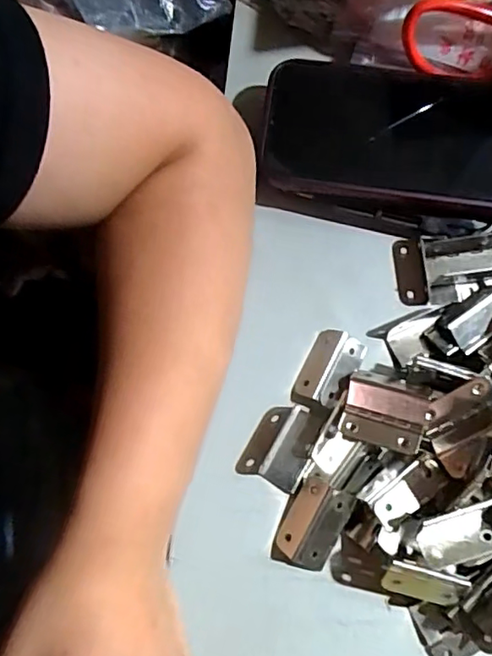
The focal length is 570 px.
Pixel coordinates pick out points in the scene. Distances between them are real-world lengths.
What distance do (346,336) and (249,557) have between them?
0.412ft

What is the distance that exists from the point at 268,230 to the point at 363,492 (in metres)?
0.15

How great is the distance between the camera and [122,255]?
0.863ft

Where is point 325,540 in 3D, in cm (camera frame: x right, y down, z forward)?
(3.9, 10.6, 29.0)

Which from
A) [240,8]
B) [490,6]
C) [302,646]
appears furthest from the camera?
[240,8]

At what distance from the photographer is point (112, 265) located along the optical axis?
0.27m

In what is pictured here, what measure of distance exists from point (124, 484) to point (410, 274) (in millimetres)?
195

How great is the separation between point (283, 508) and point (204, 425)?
6.9 centimetres

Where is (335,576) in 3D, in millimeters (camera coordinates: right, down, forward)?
(45, 126, 296)

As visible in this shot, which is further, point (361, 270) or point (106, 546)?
point (361, 270)

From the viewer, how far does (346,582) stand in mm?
295

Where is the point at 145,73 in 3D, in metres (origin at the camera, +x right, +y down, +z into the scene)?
(-0.045, -0.114, 0.249)

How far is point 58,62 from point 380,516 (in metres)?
0.25

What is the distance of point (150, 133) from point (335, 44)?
0.17 meters

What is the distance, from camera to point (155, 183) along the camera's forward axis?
258 millimetres

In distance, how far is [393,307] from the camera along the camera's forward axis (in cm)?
32.9

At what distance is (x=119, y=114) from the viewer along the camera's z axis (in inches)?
9.55

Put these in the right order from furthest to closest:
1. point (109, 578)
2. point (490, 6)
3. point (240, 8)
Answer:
1. point (240, 8)
2. point (490, 6)
3. point (109, 578)

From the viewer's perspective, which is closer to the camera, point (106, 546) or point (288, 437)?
point (106, 546)

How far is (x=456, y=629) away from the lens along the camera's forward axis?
0.945 ft

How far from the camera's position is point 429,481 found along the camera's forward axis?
29.0cm

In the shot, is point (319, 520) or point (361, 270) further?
point (361, 270)

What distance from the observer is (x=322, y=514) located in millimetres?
290
